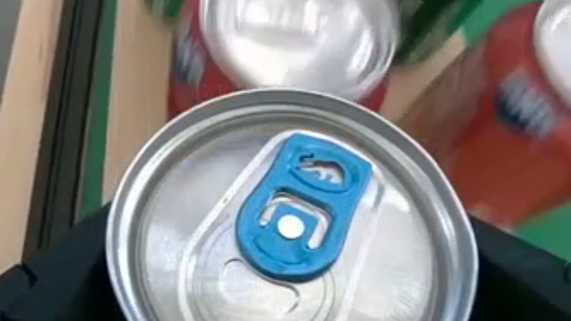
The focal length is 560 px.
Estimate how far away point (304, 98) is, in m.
0.092
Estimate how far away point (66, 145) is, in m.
0.293
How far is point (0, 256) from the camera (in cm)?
25.9
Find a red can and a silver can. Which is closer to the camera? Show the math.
Red can: pixel (559, 107), depth ≈ 16.3 cm
Silver can: pixel (294, 256), depth ≈ 7.7 cm
Compare the depths: 7.7 < 16.3
Closer: silver can
